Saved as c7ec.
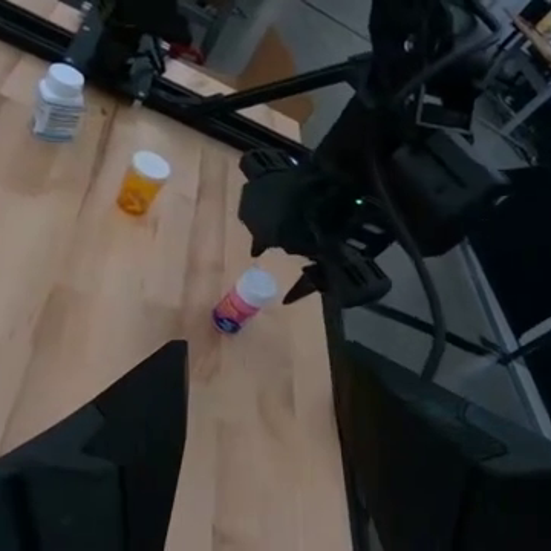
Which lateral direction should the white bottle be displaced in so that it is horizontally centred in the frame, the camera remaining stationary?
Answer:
right
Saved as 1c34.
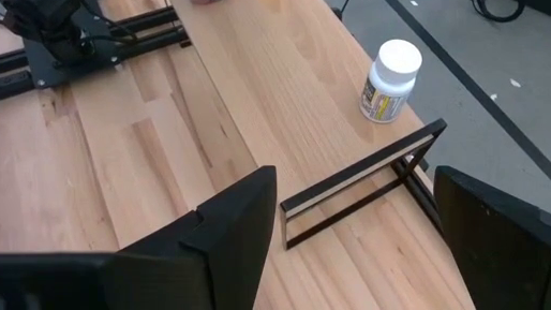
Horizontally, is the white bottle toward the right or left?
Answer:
right
